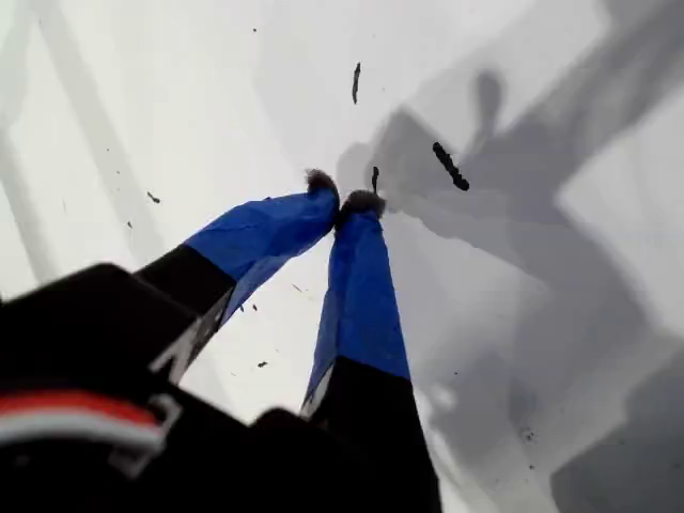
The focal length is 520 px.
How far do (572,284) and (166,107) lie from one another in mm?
196

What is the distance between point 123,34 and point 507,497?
0.859 feet

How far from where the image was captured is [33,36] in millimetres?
321

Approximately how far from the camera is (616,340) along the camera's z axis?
5.67 inches

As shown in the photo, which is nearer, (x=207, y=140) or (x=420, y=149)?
(x=420, y=149)

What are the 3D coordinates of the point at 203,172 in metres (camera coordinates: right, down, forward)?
(-0.063, -0.039, 0.245)

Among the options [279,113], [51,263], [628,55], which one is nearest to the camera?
[628,55]

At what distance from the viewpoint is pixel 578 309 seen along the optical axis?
5.83 inches

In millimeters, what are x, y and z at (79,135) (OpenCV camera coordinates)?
(-155, -73, 316)

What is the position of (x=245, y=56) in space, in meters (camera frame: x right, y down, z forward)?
(-0.037, -0.079, 0.207)

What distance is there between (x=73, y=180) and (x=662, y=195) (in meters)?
0.327

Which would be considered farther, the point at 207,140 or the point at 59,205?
the point at 59,205

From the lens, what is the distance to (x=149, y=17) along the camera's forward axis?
24.0 cm

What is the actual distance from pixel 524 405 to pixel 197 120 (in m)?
0.179

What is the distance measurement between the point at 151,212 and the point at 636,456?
0.245 m

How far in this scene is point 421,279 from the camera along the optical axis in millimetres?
180

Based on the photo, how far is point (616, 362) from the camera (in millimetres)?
146

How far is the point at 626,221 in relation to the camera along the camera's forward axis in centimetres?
13.4

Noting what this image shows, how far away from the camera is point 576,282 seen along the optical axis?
14.7cm

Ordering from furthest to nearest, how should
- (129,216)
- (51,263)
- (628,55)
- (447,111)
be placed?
(51,263) → (129,216) → (447,111) → (628,55)

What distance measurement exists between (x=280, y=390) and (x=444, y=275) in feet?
0.380

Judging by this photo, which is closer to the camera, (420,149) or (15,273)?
(420,149)

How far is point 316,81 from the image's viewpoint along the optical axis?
186mm
